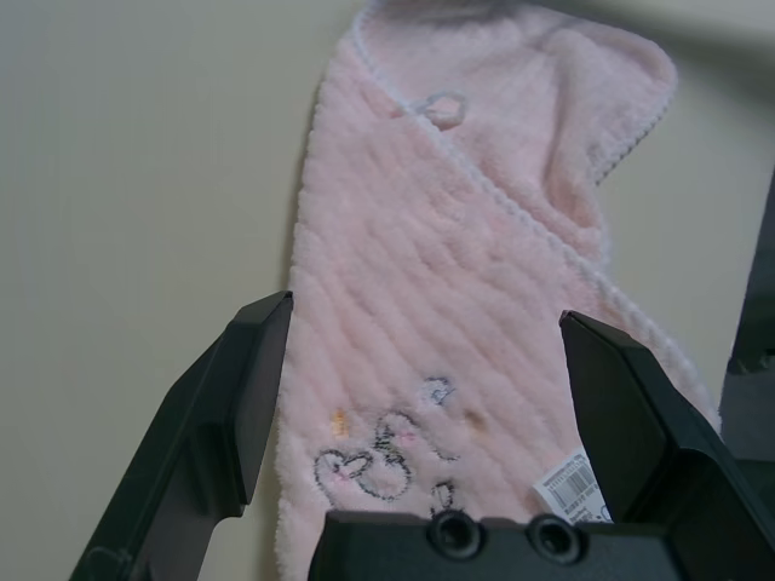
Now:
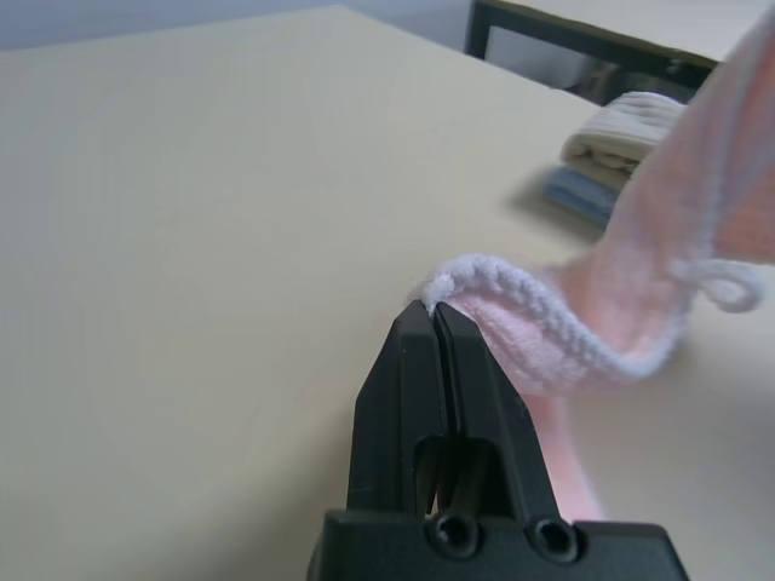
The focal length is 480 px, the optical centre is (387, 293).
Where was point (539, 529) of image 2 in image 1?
on the gripper
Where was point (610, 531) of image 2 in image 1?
on the gripper
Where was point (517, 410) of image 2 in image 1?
on the gripper
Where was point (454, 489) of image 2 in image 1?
on the gripper
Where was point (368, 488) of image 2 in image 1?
on the gripper
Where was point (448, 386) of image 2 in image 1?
on the gripper
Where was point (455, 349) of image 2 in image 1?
on the gripper
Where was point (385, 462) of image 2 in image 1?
on the gripper
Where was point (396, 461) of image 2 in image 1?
on the gripper
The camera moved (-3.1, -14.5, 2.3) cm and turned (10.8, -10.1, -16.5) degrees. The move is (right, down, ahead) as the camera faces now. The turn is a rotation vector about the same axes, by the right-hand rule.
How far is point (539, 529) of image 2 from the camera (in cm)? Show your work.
In image 1: it moves with the camera, so can't triangulate
Estimated depth ≈ 6.3 cm
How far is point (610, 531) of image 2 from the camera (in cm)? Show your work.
In image 1: it moves with the camera, so can't triangulate
Estimated depth ≈ 6.4 cm
